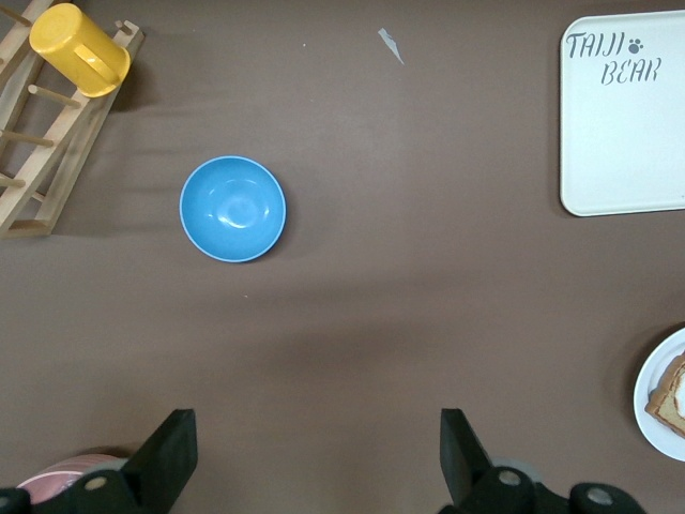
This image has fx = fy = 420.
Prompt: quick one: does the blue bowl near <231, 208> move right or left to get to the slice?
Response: right

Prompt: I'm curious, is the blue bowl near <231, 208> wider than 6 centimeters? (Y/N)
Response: Y

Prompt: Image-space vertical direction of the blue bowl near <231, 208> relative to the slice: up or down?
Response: up

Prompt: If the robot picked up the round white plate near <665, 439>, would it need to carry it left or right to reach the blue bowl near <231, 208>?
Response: left

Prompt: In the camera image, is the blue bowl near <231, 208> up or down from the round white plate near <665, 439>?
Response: up

